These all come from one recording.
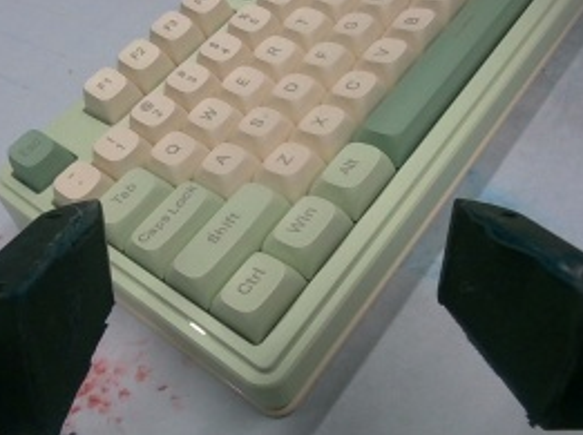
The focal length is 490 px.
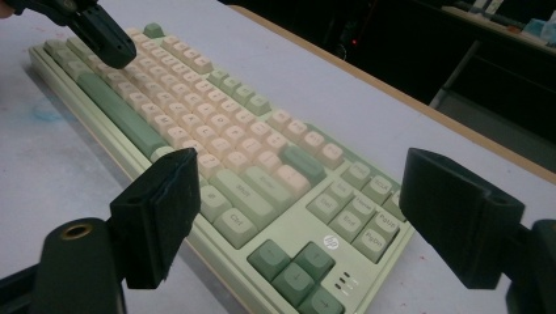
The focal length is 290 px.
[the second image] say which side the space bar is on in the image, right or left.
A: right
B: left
B: left
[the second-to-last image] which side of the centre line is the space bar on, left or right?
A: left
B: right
B: right
